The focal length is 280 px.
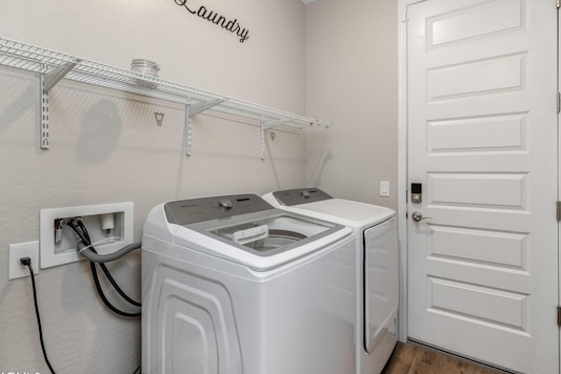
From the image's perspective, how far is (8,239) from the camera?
1.04m

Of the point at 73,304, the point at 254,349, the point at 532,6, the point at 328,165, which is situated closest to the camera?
the point at 254,349

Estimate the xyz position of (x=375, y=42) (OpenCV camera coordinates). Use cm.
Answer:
(74, -112, 203)

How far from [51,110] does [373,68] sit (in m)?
1.95

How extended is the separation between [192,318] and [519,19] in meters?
2.32

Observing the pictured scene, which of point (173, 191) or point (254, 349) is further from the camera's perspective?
point (173, 191)

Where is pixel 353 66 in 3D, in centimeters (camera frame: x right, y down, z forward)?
(60, -98, 215)

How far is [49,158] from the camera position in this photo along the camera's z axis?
1.11 metres

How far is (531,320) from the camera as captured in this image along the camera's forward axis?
1543mm

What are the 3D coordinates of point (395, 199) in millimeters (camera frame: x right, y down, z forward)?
(856, 87, 1982)

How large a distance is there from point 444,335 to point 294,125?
6.13 feet

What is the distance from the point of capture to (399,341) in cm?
199

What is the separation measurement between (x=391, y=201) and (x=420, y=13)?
136 centimetres

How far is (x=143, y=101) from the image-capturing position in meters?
1.38

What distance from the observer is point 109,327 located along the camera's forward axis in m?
1.31

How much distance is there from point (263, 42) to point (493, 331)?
2.47 meters

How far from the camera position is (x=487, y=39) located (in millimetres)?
1581

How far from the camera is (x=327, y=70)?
7.53ft

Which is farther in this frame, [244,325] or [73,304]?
[73,304]

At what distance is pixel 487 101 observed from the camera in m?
1.60

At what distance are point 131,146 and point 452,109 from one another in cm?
190

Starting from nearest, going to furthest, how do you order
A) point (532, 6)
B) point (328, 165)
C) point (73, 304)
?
point (73, 304) < point (532, 6) < point (328, 165)
